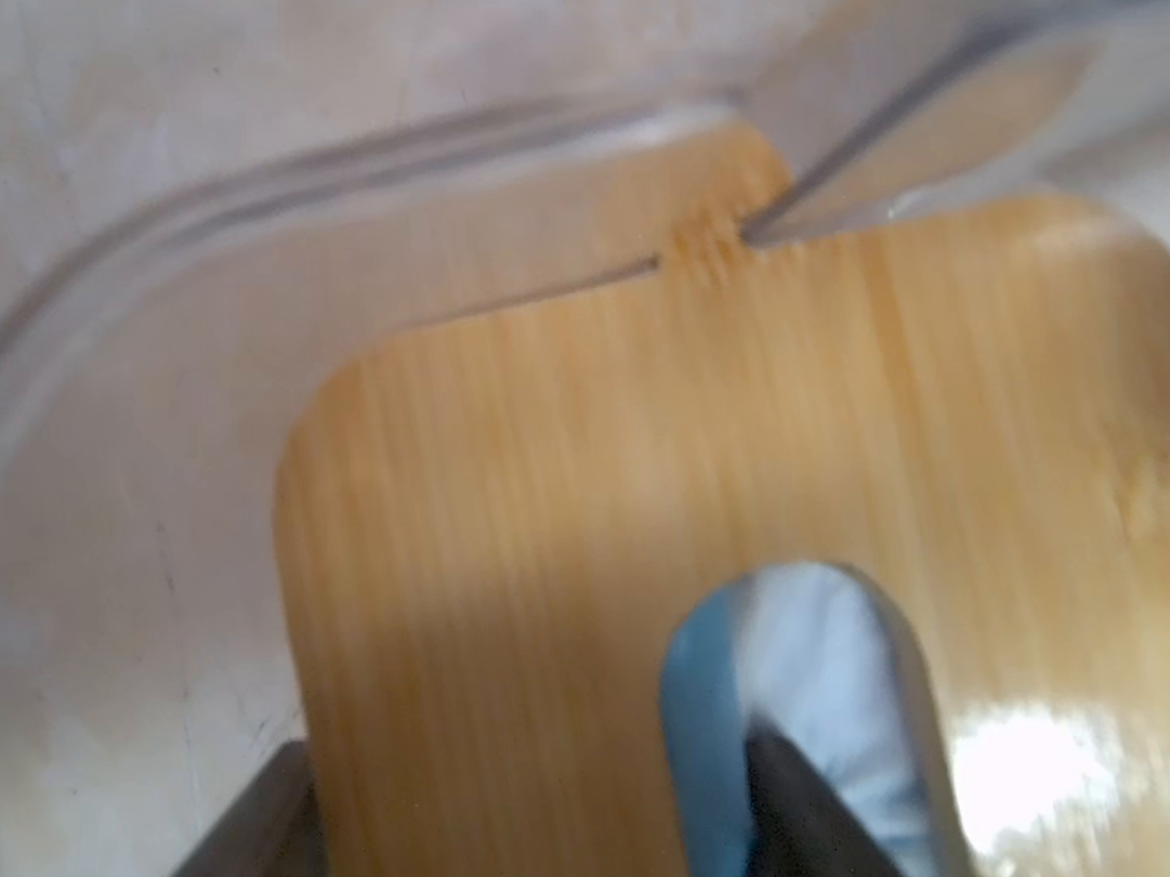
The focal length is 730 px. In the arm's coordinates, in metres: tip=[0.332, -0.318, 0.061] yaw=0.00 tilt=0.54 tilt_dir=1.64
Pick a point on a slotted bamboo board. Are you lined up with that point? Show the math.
Slotted bamboo board: at (881, 427)
Going straight down, the gripper lands at: (526, 785)
Error right in the image ≈ 0.039 m
Error up in the image ≈ 0.043 m
Image right, in the arm's axes = (cos(yaw), sin(yaw)) = (cos(0.00), sin(0.00)) = (1.000, 0.000)
Image up, in the arm's axes = (-sin(yaw), cos(yaw)) = (0.000, 1.000)
Move = error right × image right + error up × image up = 0.039 × (1.000, 0.000) + 0.043 × (0.000, 1.000) = (0.039, 0.043) m
Goal = tip + move = (0.332, -0.318) + (0.039, 0.043) = (0.371, -0.275) m
Distance to move = √(0.039² + 0.043²) = 0.058 m
Lined up (within 0.02 m)? 0.058 ≥ 0.02, so no
